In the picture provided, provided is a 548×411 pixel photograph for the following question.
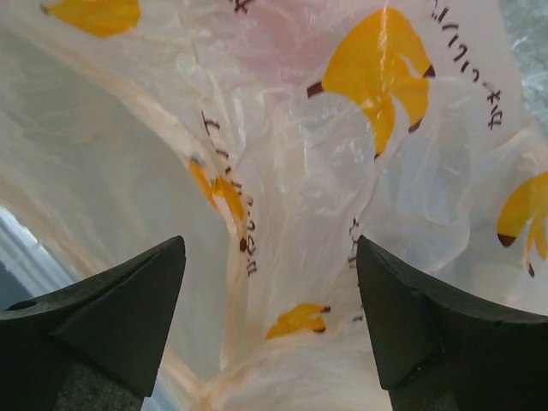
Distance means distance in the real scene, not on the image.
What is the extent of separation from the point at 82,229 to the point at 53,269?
0.187ft

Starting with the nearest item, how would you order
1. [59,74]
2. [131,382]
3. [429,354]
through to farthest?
[429,354], [131,382], [59,74]

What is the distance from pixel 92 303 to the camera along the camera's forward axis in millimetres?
77

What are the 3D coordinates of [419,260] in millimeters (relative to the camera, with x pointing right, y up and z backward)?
(98, -40, -238)

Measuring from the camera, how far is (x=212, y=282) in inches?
11.00

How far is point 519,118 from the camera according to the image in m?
0.225

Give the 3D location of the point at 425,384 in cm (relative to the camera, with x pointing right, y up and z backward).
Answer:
(3.3, -4.2, -7.6)

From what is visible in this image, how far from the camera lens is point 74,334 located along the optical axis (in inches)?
2.77

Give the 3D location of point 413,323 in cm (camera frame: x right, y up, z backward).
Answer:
(3.3, -2.9, -8.3)

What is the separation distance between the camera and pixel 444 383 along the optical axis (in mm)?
68

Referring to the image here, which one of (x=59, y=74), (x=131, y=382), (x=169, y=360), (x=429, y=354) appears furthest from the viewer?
(x=169, y=360)

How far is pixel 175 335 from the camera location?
28.5 cm

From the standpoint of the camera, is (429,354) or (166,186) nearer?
(429,354)

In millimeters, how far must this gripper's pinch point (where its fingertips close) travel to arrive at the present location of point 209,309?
164

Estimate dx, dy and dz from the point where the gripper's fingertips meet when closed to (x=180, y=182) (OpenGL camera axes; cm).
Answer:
(-7.3, 3.5, -11.3)

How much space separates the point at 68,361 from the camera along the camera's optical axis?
0.225ft

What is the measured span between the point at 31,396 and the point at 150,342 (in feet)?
0.157

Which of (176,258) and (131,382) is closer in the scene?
(131,382)

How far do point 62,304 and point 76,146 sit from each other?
0.747ft

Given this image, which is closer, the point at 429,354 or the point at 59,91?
the point at 429,354

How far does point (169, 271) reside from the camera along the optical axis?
0.416 ft

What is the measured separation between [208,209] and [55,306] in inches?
7.64

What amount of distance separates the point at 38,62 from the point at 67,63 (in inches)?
0.86

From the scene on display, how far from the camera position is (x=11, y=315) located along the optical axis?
6.3cm

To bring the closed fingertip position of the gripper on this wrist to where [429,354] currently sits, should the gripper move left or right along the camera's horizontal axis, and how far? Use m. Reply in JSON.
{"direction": "right", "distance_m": 0.038}

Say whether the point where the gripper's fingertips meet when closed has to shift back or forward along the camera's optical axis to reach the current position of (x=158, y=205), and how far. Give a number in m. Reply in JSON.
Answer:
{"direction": "forward", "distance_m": 0.120}
